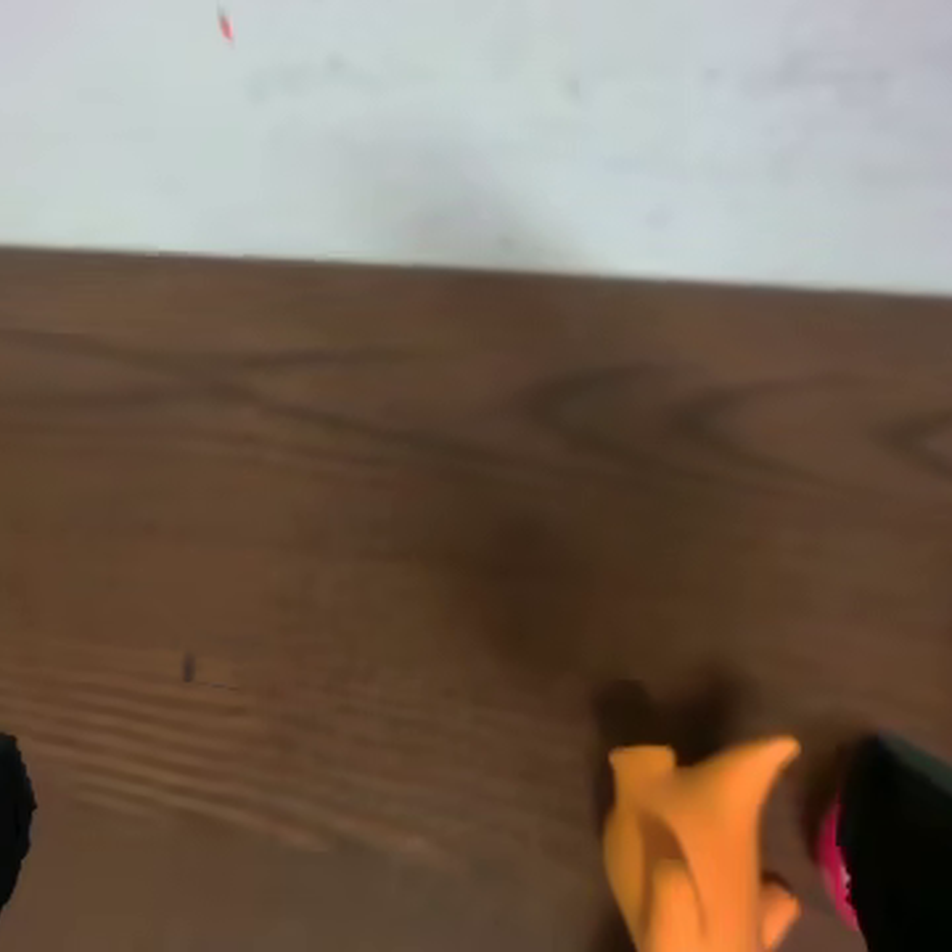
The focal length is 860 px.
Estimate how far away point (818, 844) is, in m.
0.369
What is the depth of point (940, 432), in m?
0.462
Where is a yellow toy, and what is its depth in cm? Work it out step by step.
Pixel: (699, 834)
Endpoints: (604, 843), (760, 843)
Size in pixels = 760 - 604 = 156 px
Physical size ~ 5.8 cm
Distance = focal length * physical size / size in pixels = 860 * 5.8 / 156 = 32.0 cm
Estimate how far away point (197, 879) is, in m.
0.389
